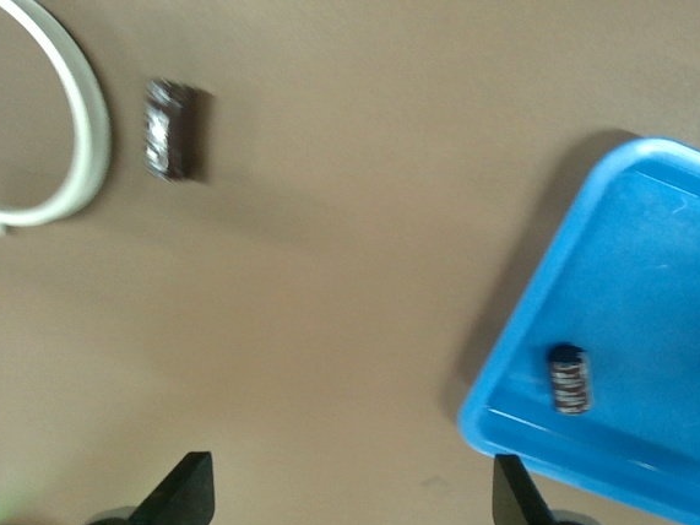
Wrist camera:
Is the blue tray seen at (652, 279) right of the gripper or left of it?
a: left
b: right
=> b
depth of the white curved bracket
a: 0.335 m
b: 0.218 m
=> a
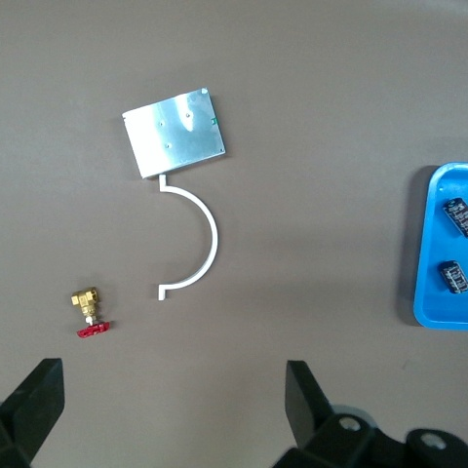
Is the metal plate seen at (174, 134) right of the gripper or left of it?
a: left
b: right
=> a
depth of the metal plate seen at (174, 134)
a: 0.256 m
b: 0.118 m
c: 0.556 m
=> c
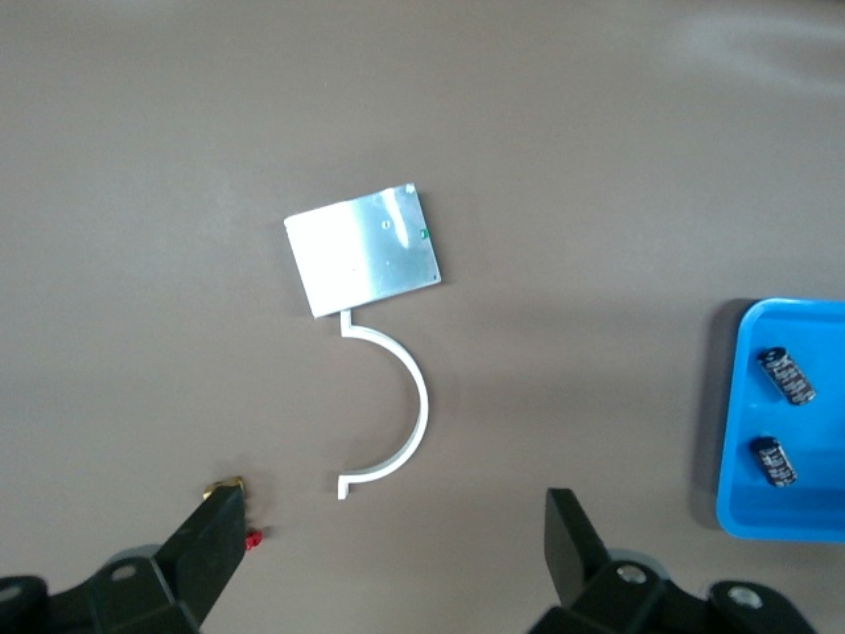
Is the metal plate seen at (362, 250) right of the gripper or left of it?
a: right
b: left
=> b
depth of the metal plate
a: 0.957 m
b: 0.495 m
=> b
